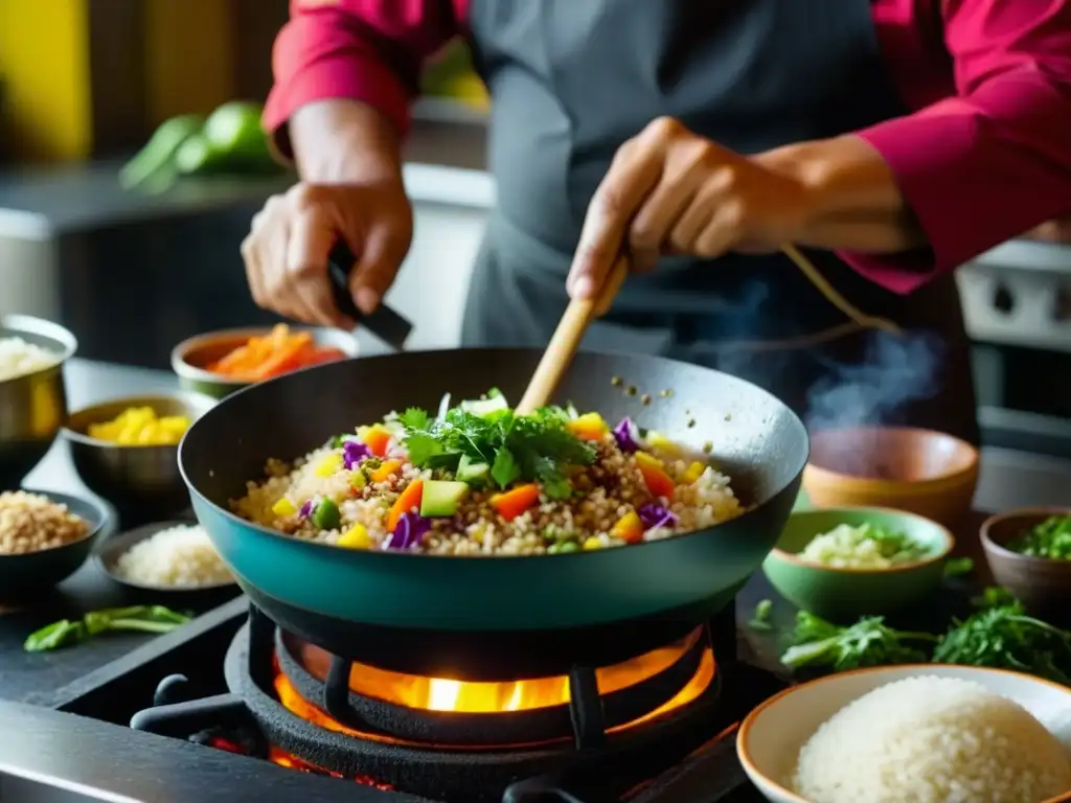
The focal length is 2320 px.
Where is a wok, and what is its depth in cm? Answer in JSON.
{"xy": [496, 589], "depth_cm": 105.8}
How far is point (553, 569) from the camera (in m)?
1.057
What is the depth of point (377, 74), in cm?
169.8
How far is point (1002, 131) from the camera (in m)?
1.412
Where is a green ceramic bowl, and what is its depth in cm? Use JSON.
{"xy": [855, 582], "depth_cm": 130.2}
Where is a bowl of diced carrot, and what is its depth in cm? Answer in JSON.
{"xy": [255, 356], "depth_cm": 160.9}
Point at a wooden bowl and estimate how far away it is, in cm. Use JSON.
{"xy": [893, 473], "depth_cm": 148.3}
